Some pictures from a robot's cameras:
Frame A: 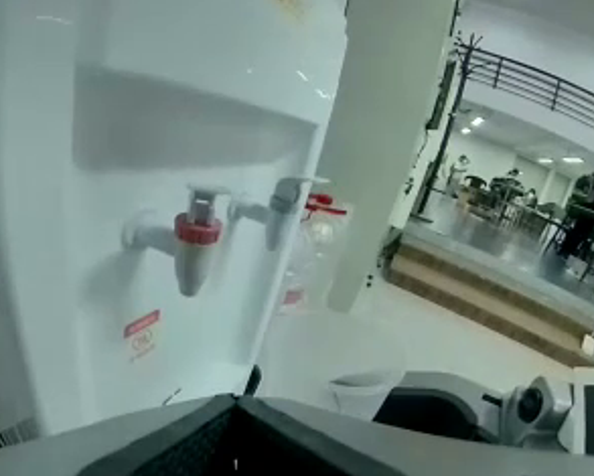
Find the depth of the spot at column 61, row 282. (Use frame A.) 9.8 cm
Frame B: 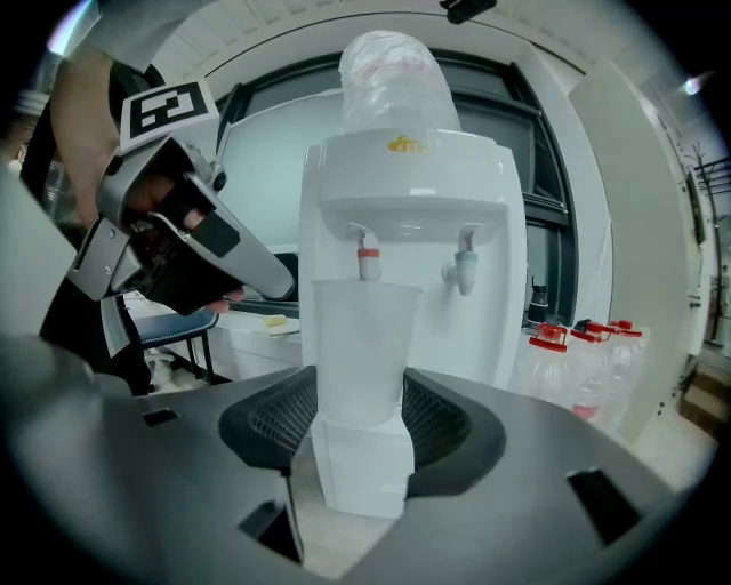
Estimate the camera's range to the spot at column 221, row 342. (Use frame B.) 69.6 cm
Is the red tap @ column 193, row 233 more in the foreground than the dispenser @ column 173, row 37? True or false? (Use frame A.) false
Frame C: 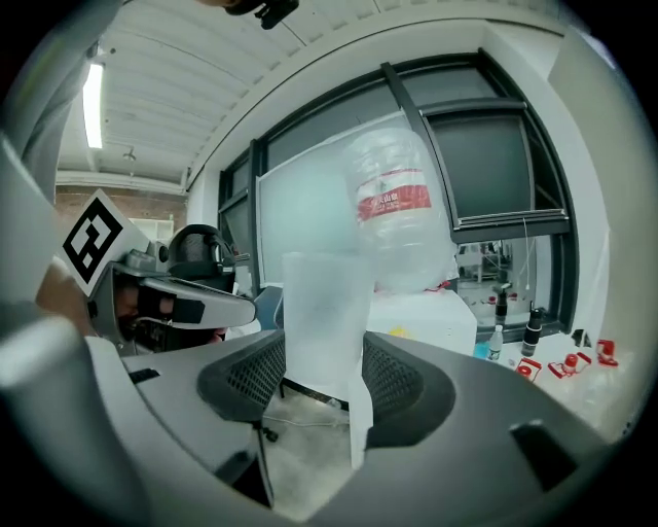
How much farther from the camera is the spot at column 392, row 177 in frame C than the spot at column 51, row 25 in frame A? 26.0 cm
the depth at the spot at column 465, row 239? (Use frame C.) 67.9 cm
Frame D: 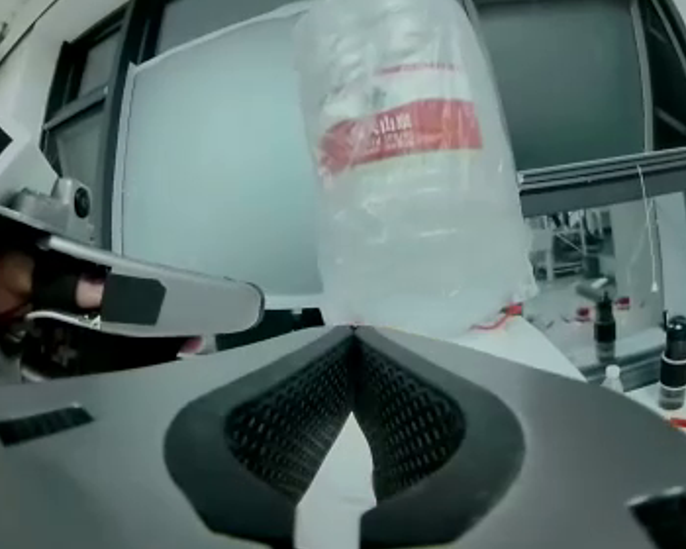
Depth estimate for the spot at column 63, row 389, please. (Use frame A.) 11.3 cm
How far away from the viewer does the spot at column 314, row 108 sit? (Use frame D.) 32.1 cm
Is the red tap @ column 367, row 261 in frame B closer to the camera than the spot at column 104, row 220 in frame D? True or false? true
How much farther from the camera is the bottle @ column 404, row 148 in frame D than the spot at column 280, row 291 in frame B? 13.8 cm
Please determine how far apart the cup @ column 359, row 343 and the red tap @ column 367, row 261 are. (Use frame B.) 11.3 cm
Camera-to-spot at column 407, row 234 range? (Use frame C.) 32.1 cm
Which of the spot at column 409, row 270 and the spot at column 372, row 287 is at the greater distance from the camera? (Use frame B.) the spot at column 409, row 270
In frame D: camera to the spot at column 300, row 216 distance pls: 102.5 cm
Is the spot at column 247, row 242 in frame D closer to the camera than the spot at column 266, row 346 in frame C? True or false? false
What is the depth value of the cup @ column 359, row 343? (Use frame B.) 7.6 cm
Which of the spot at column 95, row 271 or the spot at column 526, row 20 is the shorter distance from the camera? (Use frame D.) the spot at column 95, row 271
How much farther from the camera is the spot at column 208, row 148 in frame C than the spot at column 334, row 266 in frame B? 145.5 cm
